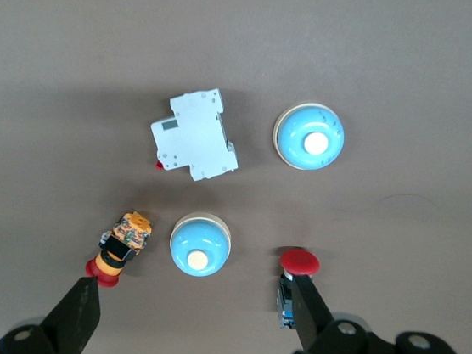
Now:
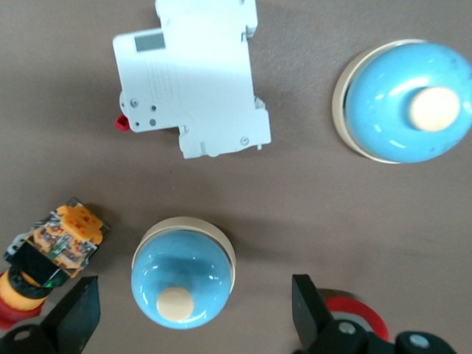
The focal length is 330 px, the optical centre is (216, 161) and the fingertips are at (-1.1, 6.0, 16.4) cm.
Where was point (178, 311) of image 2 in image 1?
[200, 266]
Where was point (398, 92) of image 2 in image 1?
[299, 134]
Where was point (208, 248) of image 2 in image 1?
[213, 228]
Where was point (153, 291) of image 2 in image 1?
[184, 256]
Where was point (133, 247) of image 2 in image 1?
[169, 232]
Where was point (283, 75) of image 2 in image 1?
[244, 126]
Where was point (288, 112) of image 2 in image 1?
[248, 146]
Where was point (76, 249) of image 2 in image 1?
[139, 236]
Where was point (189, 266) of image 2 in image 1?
[203, 239]
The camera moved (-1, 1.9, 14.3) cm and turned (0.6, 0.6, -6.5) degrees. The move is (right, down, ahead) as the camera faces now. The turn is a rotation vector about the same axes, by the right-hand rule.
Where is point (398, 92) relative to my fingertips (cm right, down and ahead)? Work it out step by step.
Same point in image 1: (299, 134)
Lens distortion: small
With the camera's turn undone = (299, 134) rotated by (-0.6, -0.6, 6.5) degrees = (298, 147)
Shift in x = 298 - 398 = -100 px
Pixels from centre = 298 - 216 = 82 px
Depth = (focal length * move right - pixels from centre * move ahead) / shift = (330 * (-1) - 82 * 14.3) / (-100) = (-330 - 1172.6) / (-100) = -1502.6 / (-100) = 15.0 cm
Right of the camera = (x - centre x) * depth / focal length = (398 - 216) * 15.0 / 330 = 8.3 cm
Down from the camera = (y - centre y) * depth / focal length = (92 - 161) * 15.0 / 330 = -3.1 cm
Offset = (right, down, depth) - fingertips = (8.3, -3.1, 15.0) - (-1.1, 6.0, 16.4) = (9.4, -9.1, -1.4) cm
Would the fingertips close on that exact spot? no
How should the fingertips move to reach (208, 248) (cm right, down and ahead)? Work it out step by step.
Same point in image 1: (213, 228)
Lens distortion: small, but there's too little parallax to triangulate reliably
Estimated depth ≈ 18.4 cm
Right of the camera = (x - centre x) * depth / focal length = (208 - 216) * 18.4 / 330 = -0.4 cm
Down from the camera = (y - centre y) * depth / focal length = (248 - 161) * 18.4 / 330 = 4.9 cm
Offset = (right, down, depth) - fingertips = (-0.4, 4.9, 18.4) - (-1.1, 6.0, 16.4) = (0.7, -1.1, 2.0) cm
Would the fingertips close on that exact spot? no
